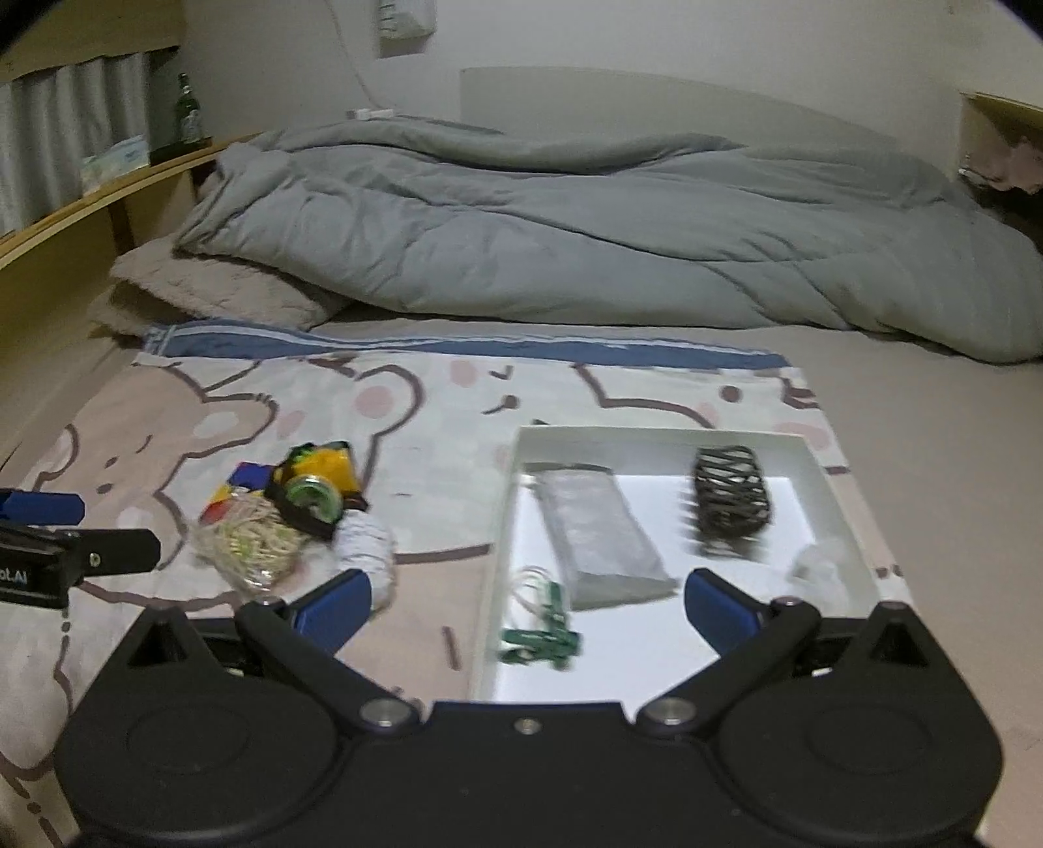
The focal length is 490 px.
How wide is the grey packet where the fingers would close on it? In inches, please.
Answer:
2.7 inches
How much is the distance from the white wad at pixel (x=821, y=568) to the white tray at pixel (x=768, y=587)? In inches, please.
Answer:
1.8 inches
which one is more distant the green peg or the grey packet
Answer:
the grey packet
